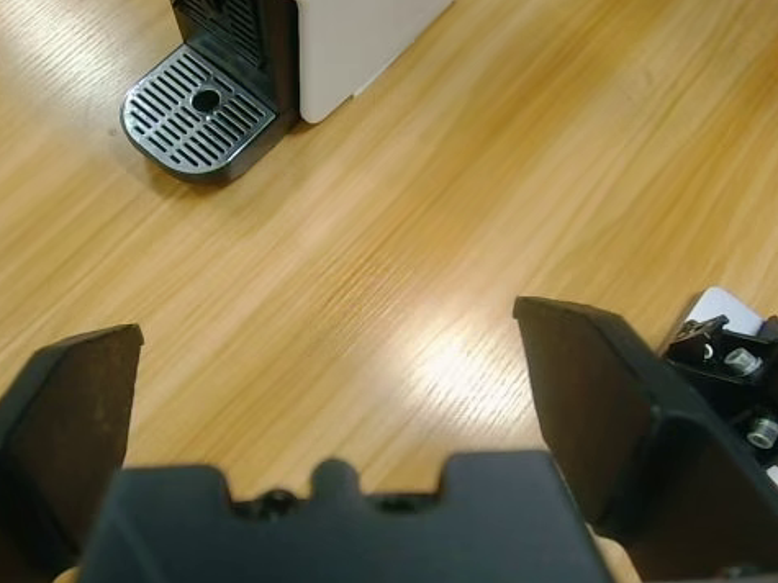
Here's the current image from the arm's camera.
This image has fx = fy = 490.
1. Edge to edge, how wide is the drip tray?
~8.2 centimetres
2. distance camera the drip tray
~31.1 centimetres
